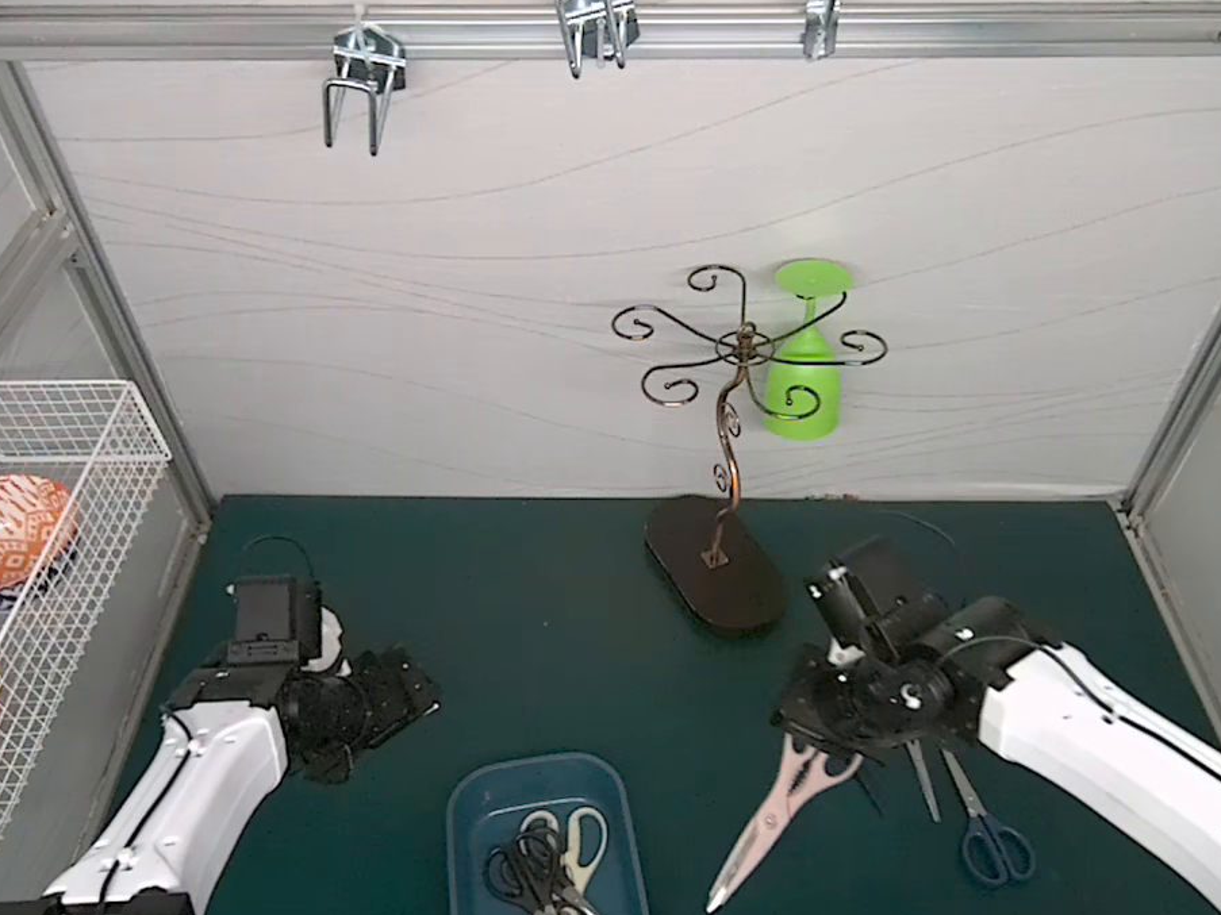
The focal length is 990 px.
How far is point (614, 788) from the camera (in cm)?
91.6
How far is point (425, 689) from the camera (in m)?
0.82
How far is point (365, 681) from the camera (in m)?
0.81
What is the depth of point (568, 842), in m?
0.93
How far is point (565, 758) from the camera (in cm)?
92.9
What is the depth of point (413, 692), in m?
0.82
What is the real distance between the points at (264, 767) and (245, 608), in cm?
14.6
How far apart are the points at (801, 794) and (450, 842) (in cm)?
31.2
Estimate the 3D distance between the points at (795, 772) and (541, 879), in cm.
25.2
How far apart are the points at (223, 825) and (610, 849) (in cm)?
45.2
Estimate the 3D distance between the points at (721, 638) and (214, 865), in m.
0.70
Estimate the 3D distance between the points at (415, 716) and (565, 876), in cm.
22.6
